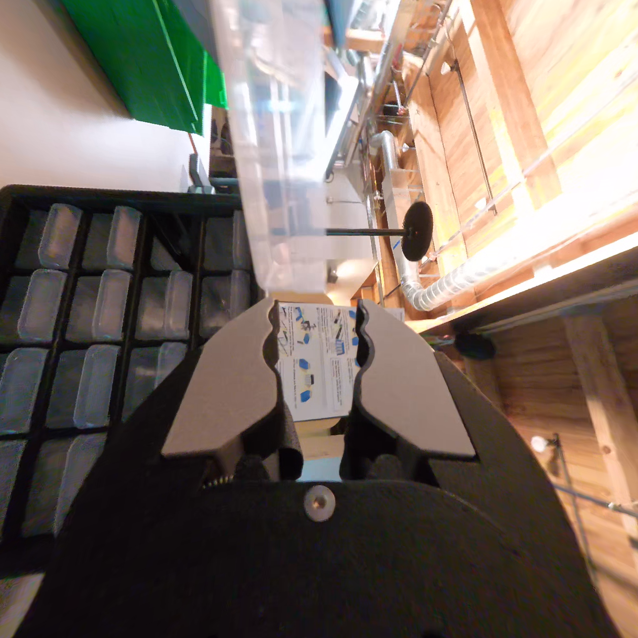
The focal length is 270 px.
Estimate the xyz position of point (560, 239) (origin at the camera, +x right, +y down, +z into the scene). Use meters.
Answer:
(1.606, -0.530, 1.783)

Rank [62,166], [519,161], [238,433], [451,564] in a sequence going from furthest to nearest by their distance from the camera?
[519,161]
[62,166]
[238,433]
[451,564]

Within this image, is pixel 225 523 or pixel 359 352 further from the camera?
pixel 359 352

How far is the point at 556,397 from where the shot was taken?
2498 millimetres

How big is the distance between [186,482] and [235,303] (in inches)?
6.76

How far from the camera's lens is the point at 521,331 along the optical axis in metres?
2.835

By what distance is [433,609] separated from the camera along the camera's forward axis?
0.127 ft

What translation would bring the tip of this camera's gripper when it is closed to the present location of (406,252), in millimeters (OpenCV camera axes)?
(662, -500, 1886)

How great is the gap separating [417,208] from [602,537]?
3.039m

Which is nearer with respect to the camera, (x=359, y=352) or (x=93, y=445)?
(x=359, y=352)

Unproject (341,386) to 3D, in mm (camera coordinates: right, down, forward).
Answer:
(55, 168, 660)

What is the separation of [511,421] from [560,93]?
3.193 m

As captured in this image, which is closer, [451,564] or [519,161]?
[451,564]

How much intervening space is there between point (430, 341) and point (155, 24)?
3.658m

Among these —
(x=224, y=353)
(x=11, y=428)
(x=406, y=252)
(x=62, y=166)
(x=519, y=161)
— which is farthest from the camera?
(x=519, y=161)

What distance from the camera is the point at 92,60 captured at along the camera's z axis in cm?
33.3

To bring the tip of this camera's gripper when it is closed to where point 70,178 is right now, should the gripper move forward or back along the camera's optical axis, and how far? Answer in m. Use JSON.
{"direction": "forward", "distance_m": 0.150}

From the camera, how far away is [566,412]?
241.4 cm

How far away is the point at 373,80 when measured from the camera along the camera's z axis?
4.510m

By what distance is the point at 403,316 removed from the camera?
2.592 ft

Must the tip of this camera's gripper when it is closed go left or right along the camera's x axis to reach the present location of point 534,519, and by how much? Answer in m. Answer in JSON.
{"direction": "right", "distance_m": 0.042}

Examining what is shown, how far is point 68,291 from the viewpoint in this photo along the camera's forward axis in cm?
20.7

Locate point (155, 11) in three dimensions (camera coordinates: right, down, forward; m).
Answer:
(-0.175, -0.328, 0.286)

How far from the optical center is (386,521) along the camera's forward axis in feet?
0.156

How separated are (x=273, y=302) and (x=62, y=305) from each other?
0.631 feet

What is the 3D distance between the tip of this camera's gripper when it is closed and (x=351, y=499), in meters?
0.103

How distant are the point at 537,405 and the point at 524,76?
10.878 feet
